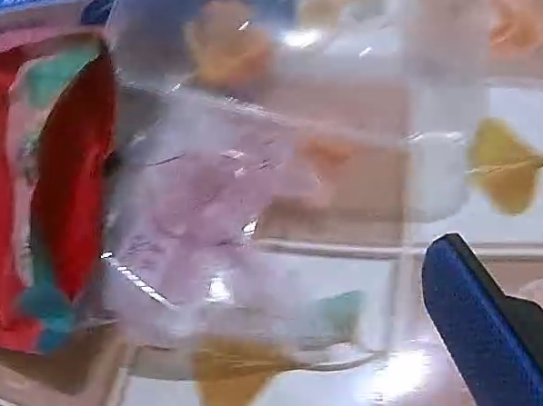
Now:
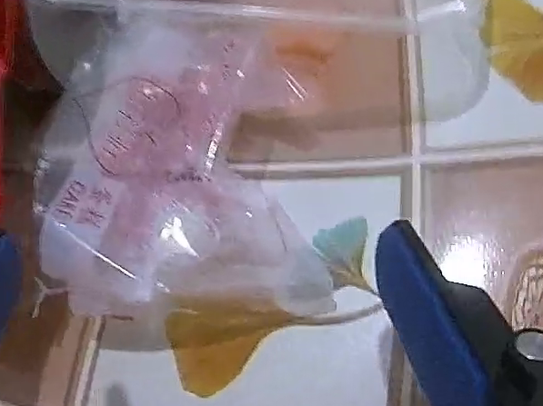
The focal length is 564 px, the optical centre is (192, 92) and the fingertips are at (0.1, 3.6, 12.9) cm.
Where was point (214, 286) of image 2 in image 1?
[239, 331]
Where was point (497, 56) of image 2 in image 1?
[479, 174]
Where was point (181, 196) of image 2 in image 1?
[220, 257]
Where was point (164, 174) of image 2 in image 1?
[207, 238]
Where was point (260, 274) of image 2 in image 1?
[276, 325]
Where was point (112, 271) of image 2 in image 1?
[163, 310]
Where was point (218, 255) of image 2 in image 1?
[245, 306]
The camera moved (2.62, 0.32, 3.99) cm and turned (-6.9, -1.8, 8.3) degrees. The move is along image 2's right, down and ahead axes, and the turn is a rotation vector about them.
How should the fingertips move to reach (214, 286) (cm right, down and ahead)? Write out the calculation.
Match in image 1: (239, 331)
Lens distortion: too large to triangulate
Depth ≈ 14.2 cm
Right of the camera ≈ 0.6 cm
Down from the camera ≈ 5.1 cm
From the fingertips = (right, down, depth) − fingertips = (0.6, 5.1, 14.2) − (0.1, 3.6, 12.9) = (0.5, 1.5, 1.3) cm
Between the fingers? maybe
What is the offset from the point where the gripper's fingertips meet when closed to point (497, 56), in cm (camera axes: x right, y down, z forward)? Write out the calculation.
Match in image 1: (479, 174)
Lens distortion: too large to triangulate
Depth ≈ 17.2 cm
Right of the camera ≈ 10.4 cm
Down from the camera ≈ -1.2 cm
From the fingertips = (right, down, depth) − fingertips = (10.4, -1.2, 17.2) − (0.1, 3.6, 12.9) = (10.3, -4.8, 4.3) cm
Between the fingers? no
